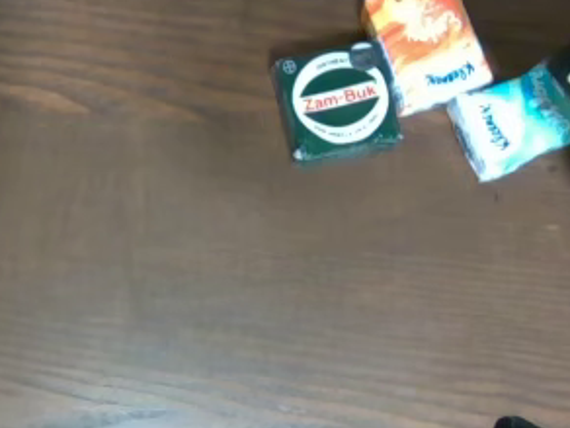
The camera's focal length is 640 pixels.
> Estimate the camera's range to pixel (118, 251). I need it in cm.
Depth: 38.1 cm.
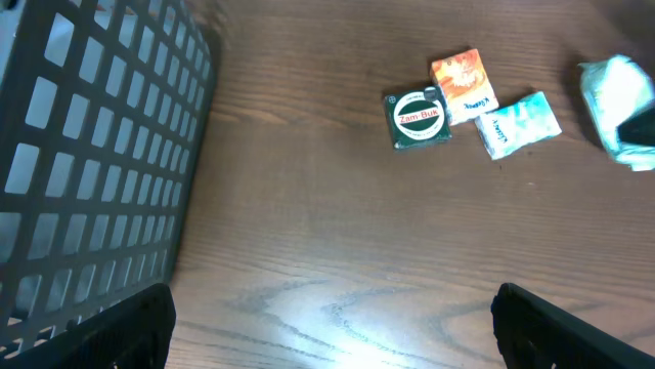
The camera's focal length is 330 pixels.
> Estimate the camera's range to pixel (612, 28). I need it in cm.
Depth: 39.4 cm.
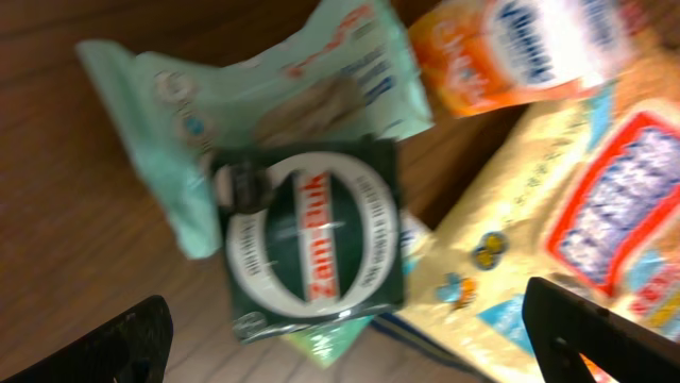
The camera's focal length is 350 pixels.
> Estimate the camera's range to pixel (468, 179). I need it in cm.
Depth: 18.6 cm.
